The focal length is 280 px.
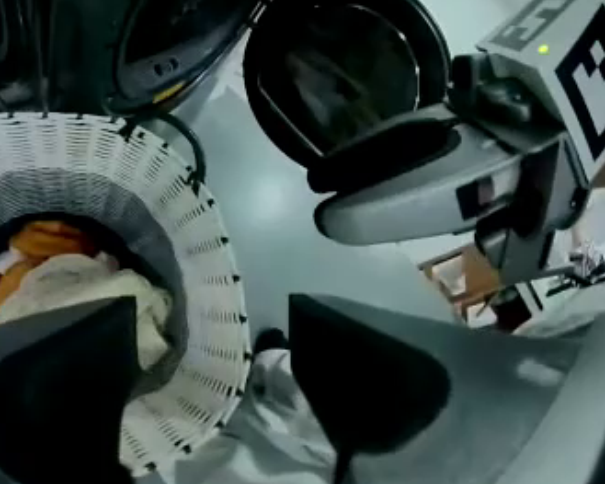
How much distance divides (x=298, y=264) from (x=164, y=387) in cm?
62.2

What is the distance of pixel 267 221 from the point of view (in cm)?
89.0

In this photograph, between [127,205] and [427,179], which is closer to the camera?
[427,179]

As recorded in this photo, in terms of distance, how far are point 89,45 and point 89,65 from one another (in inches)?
1.32

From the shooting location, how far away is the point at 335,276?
40.33 inches

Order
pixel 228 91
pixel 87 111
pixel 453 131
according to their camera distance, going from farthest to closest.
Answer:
pixel 228 91
pixel 87 111
pixel 453 131

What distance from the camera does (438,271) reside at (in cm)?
187.6

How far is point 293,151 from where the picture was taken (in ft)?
2.286

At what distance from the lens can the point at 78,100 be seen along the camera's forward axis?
9.35 inches

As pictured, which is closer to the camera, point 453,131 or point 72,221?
point 453,131

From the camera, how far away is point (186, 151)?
75.5 cm

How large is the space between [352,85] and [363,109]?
5.4 centimetres

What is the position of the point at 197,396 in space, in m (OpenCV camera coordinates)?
(-0.110, 0.188, 0.309)

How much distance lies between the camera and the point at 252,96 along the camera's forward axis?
0.617 meters

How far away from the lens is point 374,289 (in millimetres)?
1151

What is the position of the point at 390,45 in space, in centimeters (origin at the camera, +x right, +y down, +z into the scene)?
(19.1, -35.1, 45.0)

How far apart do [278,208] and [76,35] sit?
79.9 cm
